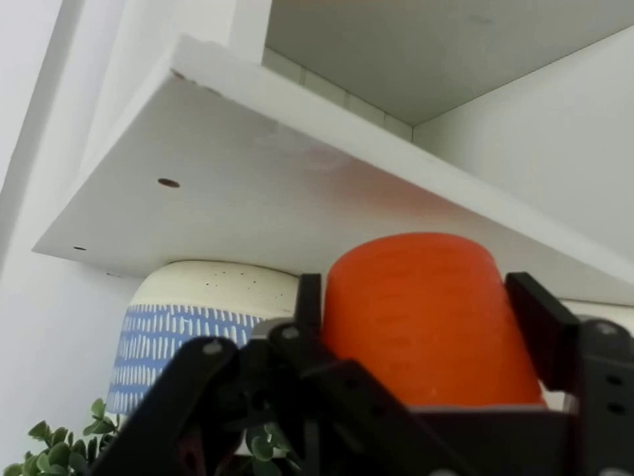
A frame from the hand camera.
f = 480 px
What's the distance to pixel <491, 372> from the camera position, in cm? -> About 12.6 cm.
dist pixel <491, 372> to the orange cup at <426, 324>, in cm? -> About 2.0 cm.
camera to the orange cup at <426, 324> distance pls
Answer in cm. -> About 13.1 cm.
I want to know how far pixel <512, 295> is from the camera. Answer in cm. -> About 15.7 cm.
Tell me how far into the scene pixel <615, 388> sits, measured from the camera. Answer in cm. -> About 9.1 cm.
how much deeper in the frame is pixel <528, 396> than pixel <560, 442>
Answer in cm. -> About 4.1 cm.
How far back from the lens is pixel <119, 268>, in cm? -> About 38.0 cm.
